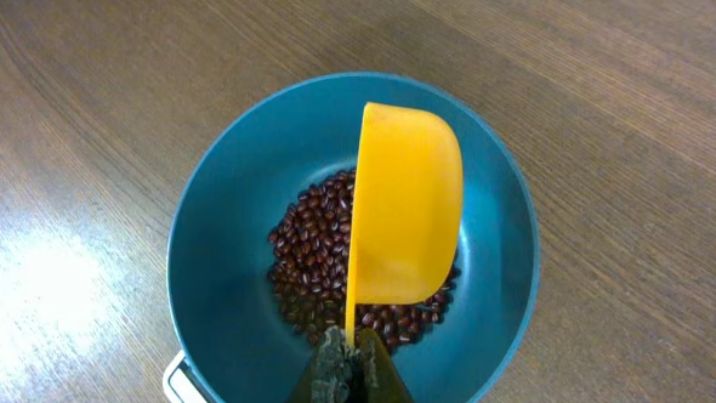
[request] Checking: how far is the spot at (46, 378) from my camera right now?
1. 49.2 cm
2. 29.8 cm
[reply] 2
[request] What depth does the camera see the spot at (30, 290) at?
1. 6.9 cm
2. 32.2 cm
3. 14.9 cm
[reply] 2
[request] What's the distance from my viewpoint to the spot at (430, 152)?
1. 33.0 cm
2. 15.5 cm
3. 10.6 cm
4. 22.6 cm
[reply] 3
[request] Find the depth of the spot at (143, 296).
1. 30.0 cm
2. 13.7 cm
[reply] 1
